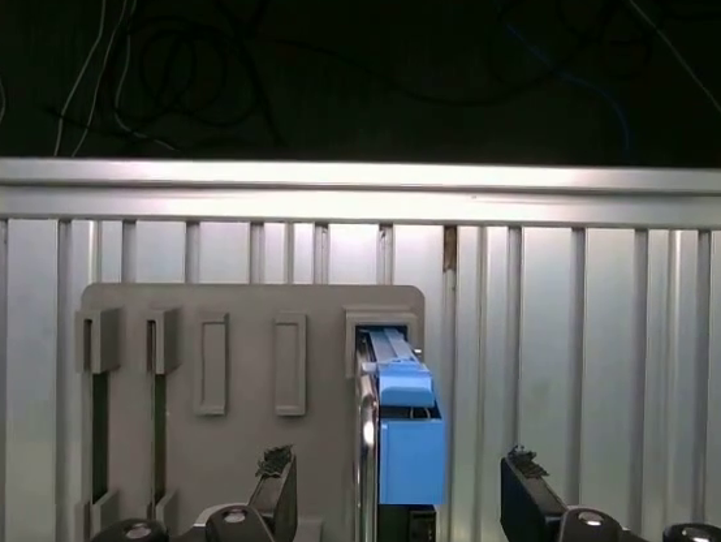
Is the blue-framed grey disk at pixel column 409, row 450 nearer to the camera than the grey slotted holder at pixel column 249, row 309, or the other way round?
The blue-framed grey disk.
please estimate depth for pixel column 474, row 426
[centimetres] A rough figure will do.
Approximately 32 cm.
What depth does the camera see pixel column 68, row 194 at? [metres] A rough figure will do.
Approximately 0.31 m.
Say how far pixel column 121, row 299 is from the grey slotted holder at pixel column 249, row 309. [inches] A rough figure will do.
Approximately 3 in.
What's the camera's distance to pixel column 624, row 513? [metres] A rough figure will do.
Approximately 0.32 m.
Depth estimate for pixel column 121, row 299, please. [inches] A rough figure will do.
Approximately 12 in.
